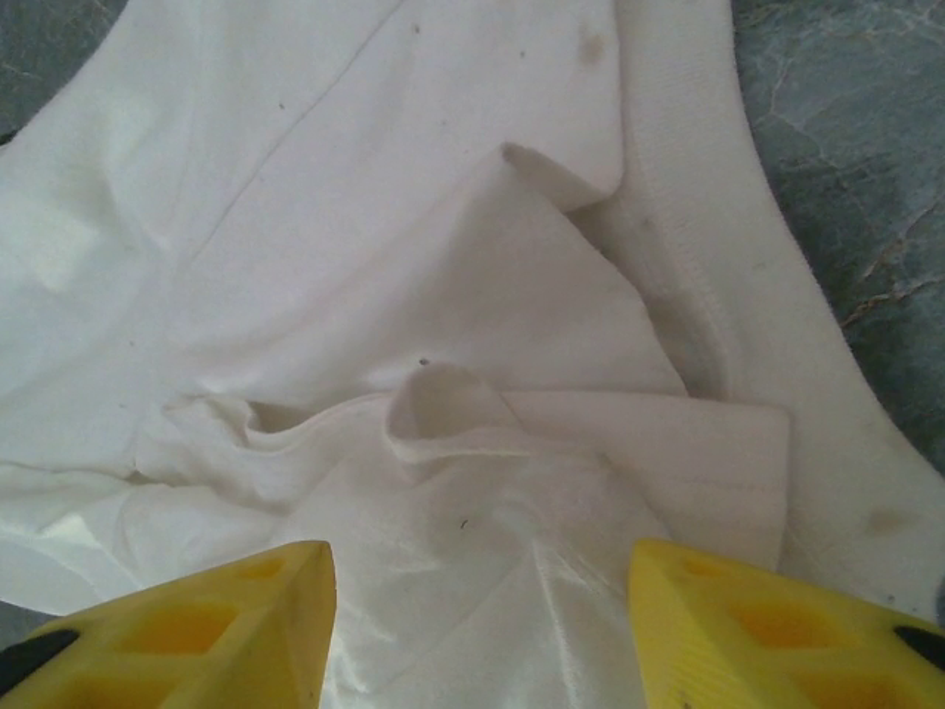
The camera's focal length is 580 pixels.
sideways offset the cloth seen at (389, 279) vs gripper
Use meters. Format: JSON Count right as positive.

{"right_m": -0.020}

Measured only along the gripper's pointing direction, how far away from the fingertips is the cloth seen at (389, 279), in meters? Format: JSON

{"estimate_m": 0.052}

